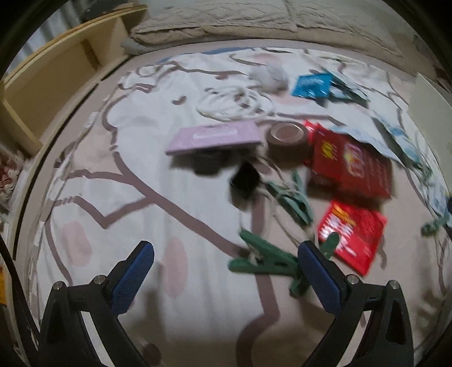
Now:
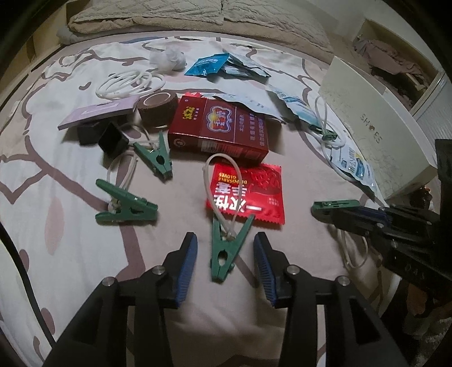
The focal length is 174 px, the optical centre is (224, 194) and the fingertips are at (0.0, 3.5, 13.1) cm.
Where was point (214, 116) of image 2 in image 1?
[350, 157]
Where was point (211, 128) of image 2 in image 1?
[350, 171]
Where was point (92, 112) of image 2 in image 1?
[207, 138]
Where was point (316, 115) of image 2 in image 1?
[417, 149]
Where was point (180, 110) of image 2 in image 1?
[319, 147]
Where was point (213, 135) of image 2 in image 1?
[353, 180]
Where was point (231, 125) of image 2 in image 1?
[364, 169]
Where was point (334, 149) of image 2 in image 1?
[430, 187]
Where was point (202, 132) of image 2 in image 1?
[343, 175]
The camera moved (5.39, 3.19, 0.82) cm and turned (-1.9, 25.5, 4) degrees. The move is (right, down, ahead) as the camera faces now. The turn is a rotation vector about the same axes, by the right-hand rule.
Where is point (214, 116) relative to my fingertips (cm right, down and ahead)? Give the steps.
Same point in image 1: (350, 157)
Lens distortion: too large to triangulate
Depth: about 14.7 cm
Right of the camera: about -0.9 cm
Down from the camera: about -7.1 cm
From the fingertips = (right, down, depth) - fingertips = (-0.9, -7.1, 14.7) - (0.0, 3.5, 13.1) = (-0.9, -10.6, 1.6) cm
Between the fingers? no
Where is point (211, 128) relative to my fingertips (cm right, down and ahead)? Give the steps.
Same point in image 1: (350, 171)
Lens distortion: too large to triangulate
Depth: about 14.1 cm
Right of the camera: about -1.2 cm
Down from the camera: about -5.6 cm
From the fingertips = (right, down, depth) - fingertips = (-1.2, -5.6, 14.1) - (0.0, 3.5, 13.1) = (-1.2, -9.1, 1.0) cm
Between the fingers? no
